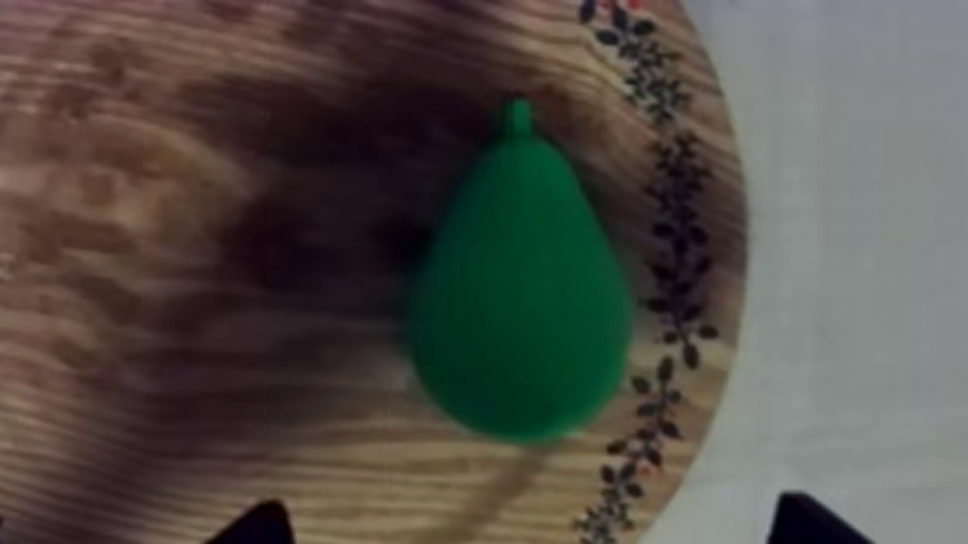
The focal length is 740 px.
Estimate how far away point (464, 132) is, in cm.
20.8
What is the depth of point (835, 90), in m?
0.232
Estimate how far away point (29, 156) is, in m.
0.174
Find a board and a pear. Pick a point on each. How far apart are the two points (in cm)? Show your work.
Board: pixel (168, 248), depth ≈ 19.6 cm
Pear: pixel (516, 305), depth ≈ 17.9 cm
Difference in the image plane ≈ 10.8 cm
Depth difference = 19.6 - 17.9 = 1.7 cm
Straight-line distance = √(difference in the image plane² + depth difference²) = √(10.8² + 1.7²) = 10.9 cm
